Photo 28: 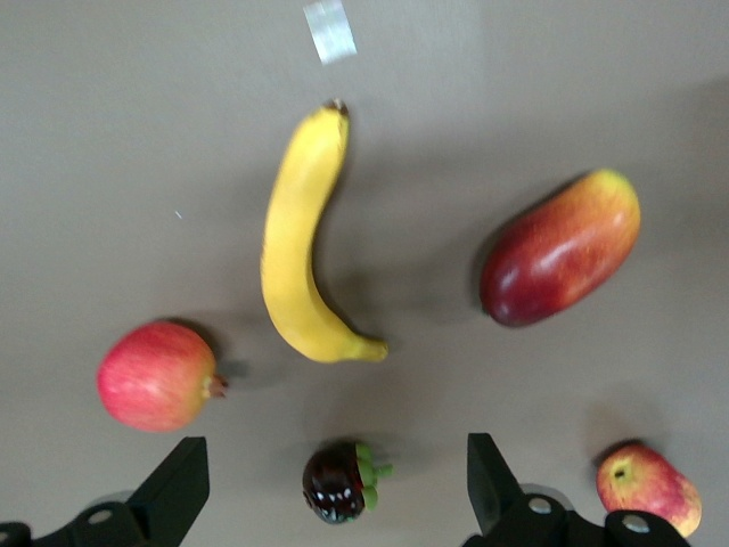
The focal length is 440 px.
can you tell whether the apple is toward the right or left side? Right.
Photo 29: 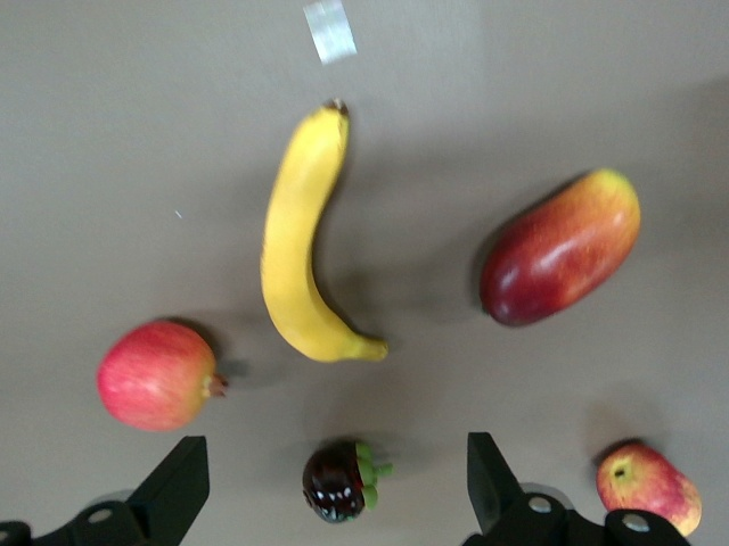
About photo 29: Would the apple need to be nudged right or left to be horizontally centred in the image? Left.
